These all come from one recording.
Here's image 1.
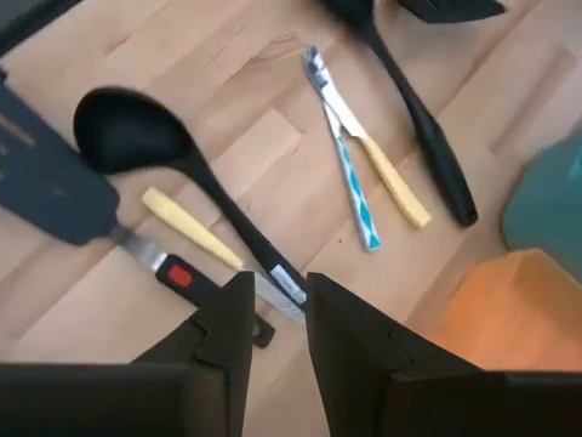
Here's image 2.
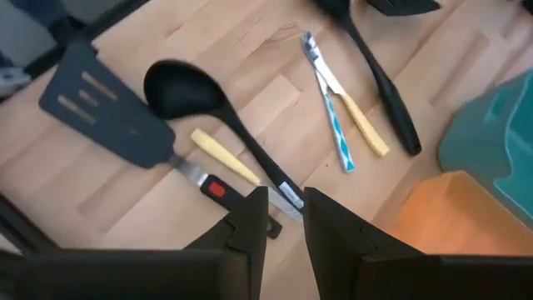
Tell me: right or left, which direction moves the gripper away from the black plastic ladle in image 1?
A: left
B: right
B
